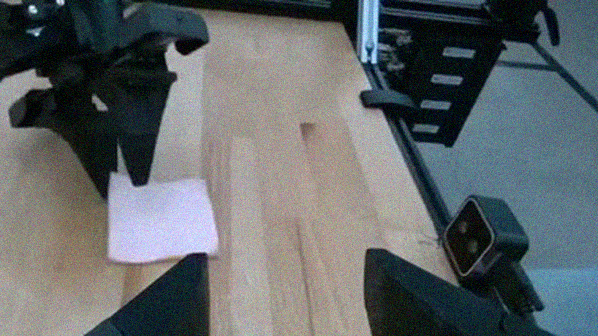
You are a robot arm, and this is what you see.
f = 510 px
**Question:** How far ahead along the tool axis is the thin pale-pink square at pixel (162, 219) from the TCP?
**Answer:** The thin pale-pink square at pixel (162, 219): 243 mm.

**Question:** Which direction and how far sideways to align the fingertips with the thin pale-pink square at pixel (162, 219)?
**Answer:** 64 mm left.

